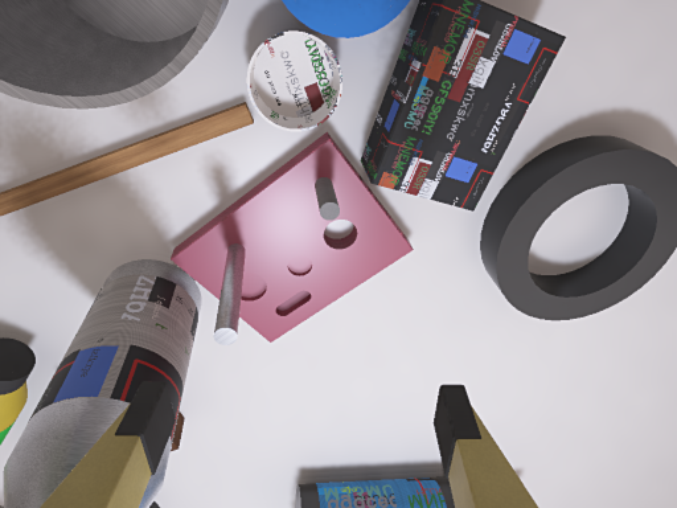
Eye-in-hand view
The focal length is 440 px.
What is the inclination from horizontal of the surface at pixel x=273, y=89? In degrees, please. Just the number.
0
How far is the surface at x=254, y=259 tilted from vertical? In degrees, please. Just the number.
90
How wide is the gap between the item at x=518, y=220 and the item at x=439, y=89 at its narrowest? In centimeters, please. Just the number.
2.9
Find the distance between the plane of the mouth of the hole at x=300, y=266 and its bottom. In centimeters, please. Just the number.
0.3
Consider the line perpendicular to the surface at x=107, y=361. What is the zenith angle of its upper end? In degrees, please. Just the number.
90
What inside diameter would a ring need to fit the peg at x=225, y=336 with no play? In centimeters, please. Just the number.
1.0
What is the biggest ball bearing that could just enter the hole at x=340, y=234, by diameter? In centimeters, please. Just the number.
1.9
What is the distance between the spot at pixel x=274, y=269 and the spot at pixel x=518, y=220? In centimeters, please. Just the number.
13.8
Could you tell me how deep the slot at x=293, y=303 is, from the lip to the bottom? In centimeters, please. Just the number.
0.5
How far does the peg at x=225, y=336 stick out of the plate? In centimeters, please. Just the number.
6.8
